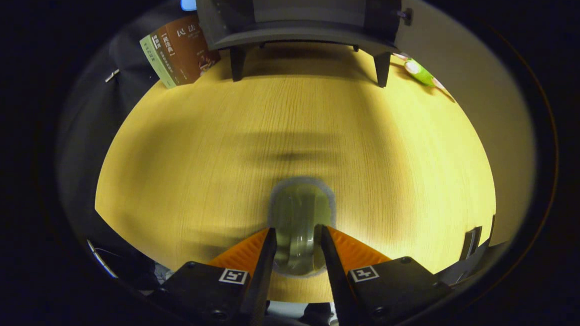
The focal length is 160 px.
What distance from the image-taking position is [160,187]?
0.214 meters

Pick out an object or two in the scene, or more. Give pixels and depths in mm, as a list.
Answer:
- yellow wood-grain table [184, 151]: 238 mm

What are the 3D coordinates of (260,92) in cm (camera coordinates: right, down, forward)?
(-5.6, -14.8, 27.4)

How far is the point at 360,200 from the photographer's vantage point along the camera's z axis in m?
0.179

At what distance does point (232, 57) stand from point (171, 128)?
0.209 meters

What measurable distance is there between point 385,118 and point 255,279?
0.285 metres

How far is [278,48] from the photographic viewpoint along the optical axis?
0.370 meters

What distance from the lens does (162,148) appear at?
0.249 metres

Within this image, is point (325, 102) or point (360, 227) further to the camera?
point (325, 102)

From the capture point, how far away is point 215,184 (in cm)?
20.7

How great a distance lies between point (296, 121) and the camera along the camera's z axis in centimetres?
23.5

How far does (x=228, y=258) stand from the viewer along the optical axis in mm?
92

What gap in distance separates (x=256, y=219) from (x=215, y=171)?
0.096m

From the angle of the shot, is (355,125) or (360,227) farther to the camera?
(355,125)

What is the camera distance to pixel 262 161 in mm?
214

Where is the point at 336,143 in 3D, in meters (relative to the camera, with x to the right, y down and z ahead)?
(0.063, -0.030, 0.214)

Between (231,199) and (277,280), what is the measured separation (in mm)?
130
